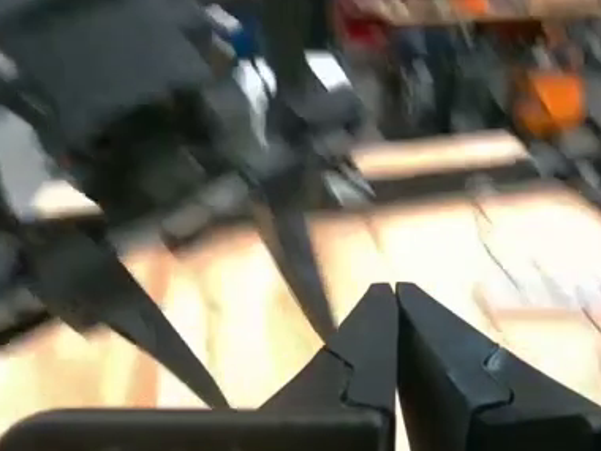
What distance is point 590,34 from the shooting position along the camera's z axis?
10.467 feet

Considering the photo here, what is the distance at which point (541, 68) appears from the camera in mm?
2814

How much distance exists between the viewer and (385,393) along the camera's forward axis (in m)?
0.062

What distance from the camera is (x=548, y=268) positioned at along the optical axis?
0.527 m

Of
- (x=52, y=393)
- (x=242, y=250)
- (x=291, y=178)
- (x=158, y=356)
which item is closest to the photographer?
(x=158, y=356)

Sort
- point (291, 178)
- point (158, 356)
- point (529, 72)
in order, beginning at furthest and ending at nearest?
point (529, 72)
point (291, 178)
point (158, 356)

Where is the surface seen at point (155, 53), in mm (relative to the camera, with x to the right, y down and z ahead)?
(-42, -50, 152)

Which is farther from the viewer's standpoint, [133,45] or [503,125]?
[503,125]

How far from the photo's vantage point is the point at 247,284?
0.545 metres

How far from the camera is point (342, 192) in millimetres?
682

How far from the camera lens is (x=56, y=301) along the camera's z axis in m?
0.187

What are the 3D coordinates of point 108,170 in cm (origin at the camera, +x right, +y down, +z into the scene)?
(-7.1, -2.1, 19.7)

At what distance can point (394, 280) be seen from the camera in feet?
1.747

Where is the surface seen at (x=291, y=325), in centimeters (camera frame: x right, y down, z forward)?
(-0.7, 9.3, 48.4)

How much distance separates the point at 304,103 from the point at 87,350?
0.361m

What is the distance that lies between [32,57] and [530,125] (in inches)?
123.76

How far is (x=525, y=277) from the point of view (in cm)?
51.1

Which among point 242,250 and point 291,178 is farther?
point 242,250

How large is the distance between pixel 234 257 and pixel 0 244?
15.87 inches

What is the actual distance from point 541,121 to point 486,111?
32.9 centimetres

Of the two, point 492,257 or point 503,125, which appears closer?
point 492,257

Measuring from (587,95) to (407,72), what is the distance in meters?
1.602

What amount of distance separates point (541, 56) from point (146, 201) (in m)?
3.157
